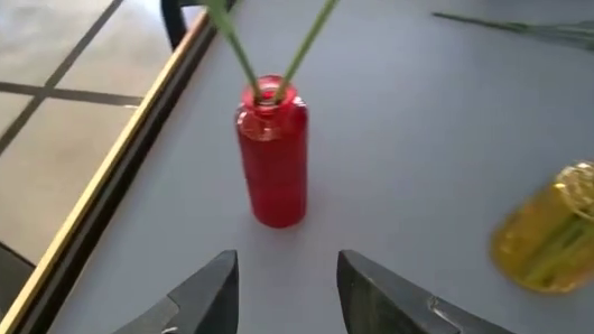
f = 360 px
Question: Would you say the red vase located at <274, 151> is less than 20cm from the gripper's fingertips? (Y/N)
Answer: Y

